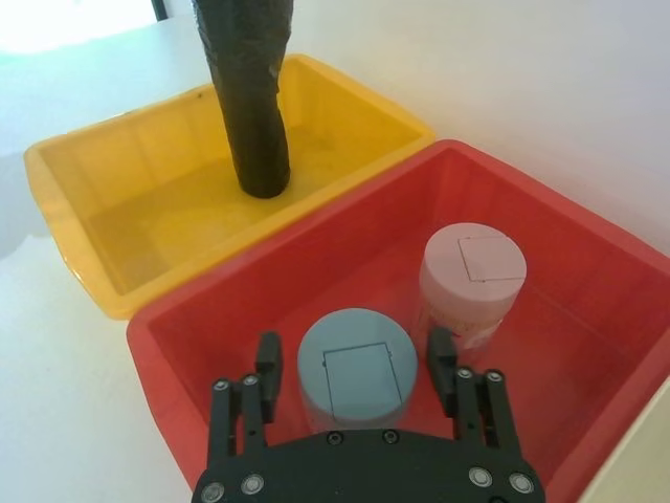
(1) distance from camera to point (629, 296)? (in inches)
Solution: 8.9
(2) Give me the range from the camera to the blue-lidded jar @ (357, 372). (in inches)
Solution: 6.5
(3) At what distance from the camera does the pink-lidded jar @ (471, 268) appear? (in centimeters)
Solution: 19.1
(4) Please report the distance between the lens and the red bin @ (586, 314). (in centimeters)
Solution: 25.1
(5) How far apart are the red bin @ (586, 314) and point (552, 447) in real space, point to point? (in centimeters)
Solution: 8.4
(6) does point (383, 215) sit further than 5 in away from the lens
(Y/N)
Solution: Y
